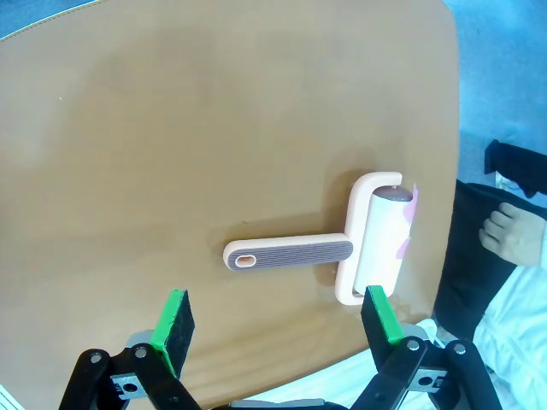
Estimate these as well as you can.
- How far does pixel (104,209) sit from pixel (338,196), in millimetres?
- About 196 mm.
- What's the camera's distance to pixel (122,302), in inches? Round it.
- Around 9 in.
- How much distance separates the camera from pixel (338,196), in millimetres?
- Maybe 274 mm.
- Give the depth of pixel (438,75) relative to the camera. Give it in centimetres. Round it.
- It's 26 cm away.
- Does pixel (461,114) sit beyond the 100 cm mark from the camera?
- yes
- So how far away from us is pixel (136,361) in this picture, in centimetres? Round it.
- That's 9 cm.
